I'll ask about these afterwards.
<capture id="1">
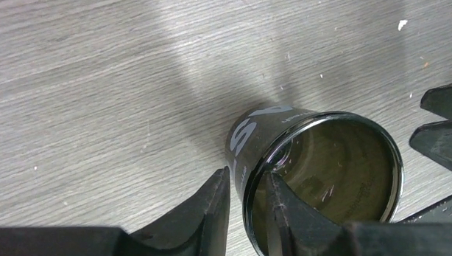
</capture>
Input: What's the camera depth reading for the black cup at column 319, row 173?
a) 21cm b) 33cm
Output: a) 21cm
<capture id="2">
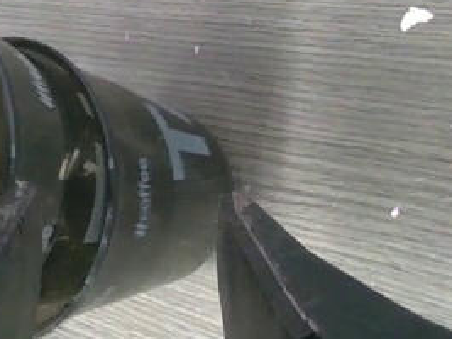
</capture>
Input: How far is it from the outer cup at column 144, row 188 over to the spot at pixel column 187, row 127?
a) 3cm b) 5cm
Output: b) 5cm
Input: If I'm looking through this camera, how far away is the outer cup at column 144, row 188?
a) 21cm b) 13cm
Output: a) 21cm
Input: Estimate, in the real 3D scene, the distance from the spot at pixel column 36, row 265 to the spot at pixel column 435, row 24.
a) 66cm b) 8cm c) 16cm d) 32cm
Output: c) 16cm
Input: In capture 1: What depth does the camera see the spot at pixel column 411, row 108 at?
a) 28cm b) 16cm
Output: a) 28cm
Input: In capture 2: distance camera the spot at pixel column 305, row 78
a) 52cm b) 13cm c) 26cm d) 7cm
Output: c) 26cm
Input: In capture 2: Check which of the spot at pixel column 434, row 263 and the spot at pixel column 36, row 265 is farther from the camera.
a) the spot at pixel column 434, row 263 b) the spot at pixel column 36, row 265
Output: a) the spot at pixel column 434, row 263
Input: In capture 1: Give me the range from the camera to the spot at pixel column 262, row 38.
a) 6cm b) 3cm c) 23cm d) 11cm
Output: c) 23cm
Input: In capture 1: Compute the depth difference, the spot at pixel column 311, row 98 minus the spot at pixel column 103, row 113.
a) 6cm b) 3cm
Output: b) 3cm
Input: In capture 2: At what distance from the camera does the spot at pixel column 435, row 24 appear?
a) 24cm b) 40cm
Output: a) 24cm
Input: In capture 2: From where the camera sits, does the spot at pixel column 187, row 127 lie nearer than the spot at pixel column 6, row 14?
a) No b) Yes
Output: b) Yes
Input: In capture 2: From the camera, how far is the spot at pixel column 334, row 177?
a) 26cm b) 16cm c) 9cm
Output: a) 26cm
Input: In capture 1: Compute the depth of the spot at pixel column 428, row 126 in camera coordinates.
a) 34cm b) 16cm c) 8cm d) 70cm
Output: b) 16cm
